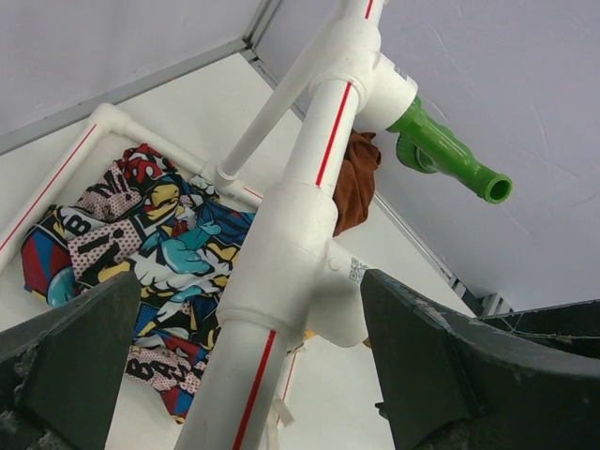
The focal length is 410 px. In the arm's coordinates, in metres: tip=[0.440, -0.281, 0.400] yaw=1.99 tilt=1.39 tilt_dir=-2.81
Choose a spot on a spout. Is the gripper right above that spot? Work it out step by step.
Spout: at (431, 152)
Where the gripper would land: (249, 277)
Offset right in the picture ≈ 0.140 m
Offset up in the picture ≈ 0.114 m
Picture right, in the arm's axes = (cos(yaw), sin(yaw)) = (cos(1.99), sin(1.99)) = (-0.407, 0.913)
Picture up, in the arm's axes = (-sin(yaw), cos(yaw)) = (-0.913, -0.407)
Move = offset right · picture right + offset up · picture up = 0.140 · (-0.407, 0.913) + 0.114 · (-0.913, -0.407) = (-0.161, 0.081) m
Target = tip + move = (0.440, -0.281) + (-0.161, 0.081) = (0.279, -0.200) m
Length of the move = √((-0.161)² + 0.081²) = 0.180 m
Lined up (within 0.02 m)? 0.180 ≥ 0.02, so no
